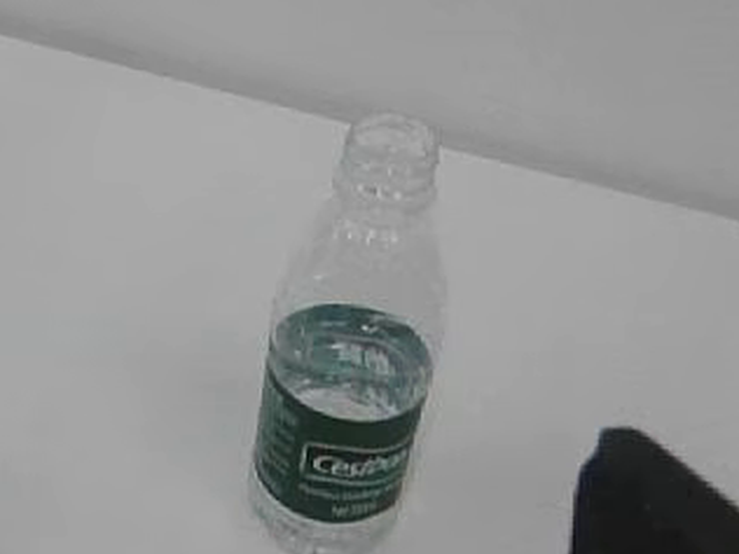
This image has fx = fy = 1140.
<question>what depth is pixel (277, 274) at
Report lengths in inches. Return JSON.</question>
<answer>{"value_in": 22.3}</answer>
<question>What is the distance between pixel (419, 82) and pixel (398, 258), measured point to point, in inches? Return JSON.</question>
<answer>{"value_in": 13.0}</answer>
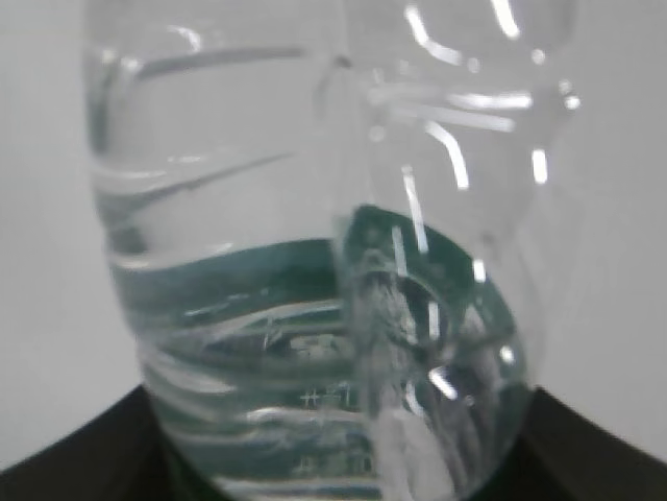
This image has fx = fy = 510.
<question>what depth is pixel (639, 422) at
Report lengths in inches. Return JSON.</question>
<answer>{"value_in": 8.9}</answer>
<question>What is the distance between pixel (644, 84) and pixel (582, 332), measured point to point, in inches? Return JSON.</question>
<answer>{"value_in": 4.8}</answer>
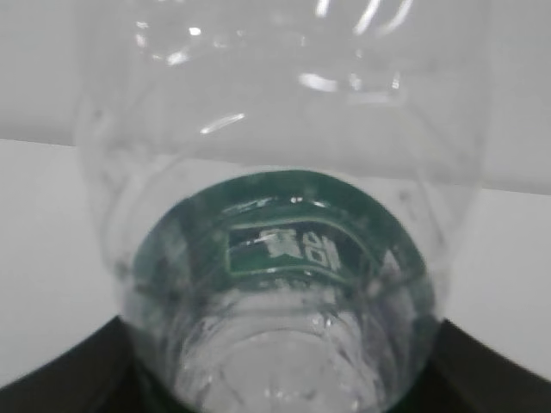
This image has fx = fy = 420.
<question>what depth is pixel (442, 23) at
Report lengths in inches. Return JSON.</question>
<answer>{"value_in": 13.0}</answer>
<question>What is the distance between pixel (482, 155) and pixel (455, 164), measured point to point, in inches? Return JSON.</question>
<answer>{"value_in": 0.9}</answer>
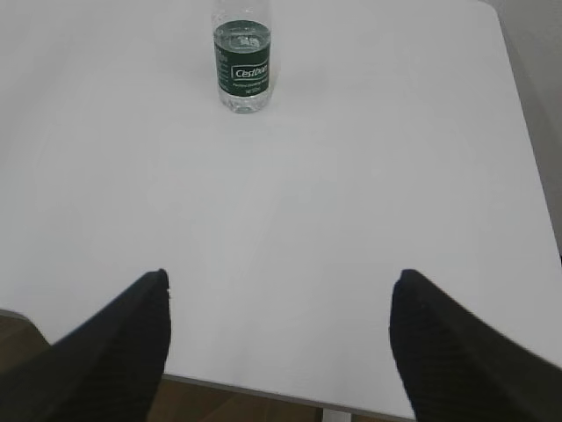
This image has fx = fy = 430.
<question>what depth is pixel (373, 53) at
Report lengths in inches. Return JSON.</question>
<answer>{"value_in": 22.4}</answer>
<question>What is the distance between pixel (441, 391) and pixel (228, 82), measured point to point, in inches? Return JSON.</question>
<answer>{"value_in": 16.2}</answer>
